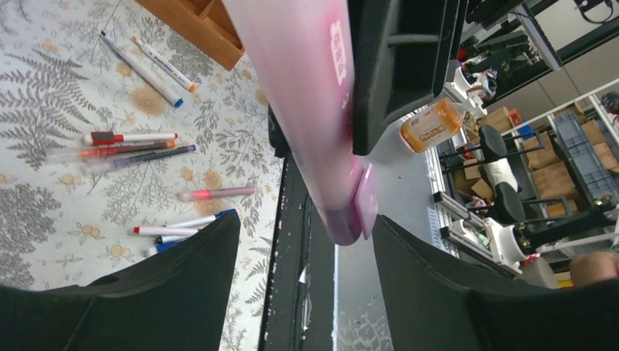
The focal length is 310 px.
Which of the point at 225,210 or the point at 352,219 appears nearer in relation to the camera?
the point at 352,219

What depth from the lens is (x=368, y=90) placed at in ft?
0.232

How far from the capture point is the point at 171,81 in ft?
1.583

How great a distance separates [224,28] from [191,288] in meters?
0.606

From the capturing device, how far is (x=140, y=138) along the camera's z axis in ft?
1.336

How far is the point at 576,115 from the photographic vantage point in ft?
10.854

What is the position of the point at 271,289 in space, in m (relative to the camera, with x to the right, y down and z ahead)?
(-0.056, 0.159, 0.448)

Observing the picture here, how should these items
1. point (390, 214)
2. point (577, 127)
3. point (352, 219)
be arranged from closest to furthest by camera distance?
1. point (352, 219)
2. point (390, 214)
3. point (577, 127)

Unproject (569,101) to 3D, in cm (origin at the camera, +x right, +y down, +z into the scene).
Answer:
(280.6, -84.0, 336.3)

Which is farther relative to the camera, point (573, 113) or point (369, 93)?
point (573, 113)

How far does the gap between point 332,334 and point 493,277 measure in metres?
0.457

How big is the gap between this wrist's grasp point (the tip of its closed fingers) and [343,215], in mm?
52

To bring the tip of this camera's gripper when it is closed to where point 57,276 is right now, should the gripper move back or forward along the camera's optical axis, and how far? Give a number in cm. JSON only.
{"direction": "forward", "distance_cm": 15.3}

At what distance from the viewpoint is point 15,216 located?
0.300m

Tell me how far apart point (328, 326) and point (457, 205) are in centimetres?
62.9

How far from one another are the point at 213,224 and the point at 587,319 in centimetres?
11.2

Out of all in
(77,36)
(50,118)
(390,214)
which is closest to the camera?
(50,118)

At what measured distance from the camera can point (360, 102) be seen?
2.78 inches

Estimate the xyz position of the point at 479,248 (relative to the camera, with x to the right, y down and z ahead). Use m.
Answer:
(0.495, 0.203, 0.914)

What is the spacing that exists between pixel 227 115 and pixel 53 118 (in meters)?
0.234

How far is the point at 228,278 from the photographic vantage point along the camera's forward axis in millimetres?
128

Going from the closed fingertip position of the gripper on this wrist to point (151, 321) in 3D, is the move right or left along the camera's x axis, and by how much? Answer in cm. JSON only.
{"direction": "left", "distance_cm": 3.2}

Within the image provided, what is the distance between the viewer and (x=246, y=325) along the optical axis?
0.404m

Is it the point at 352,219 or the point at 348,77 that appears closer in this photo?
the point at 348,77

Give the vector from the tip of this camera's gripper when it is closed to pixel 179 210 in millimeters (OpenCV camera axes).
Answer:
(-170, 23, 259)

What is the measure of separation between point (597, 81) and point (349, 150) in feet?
14.389

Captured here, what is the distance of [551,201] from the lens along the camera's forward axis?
3040mm
